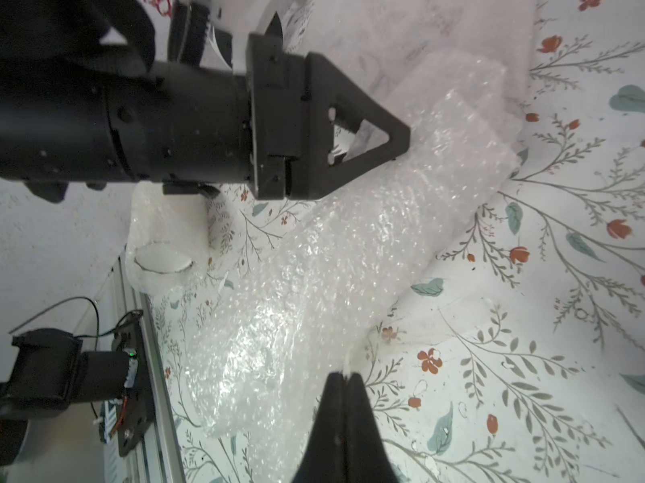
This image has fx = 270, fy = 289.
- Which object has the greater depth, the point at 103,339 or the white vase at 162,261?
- The point at 103,339 is more distant.
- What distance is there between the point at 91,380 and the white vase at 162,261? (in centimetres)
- About 16.3 centimetres.
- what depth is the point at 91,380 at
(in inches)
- That's 15.2 inches.
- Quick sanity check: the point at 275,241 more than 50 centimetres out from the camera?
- no
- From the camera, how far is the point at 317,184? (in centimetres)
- That's 13.7 centimetres.
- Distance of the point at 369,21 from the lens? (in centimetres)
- 36.4 centimetres from the camera.
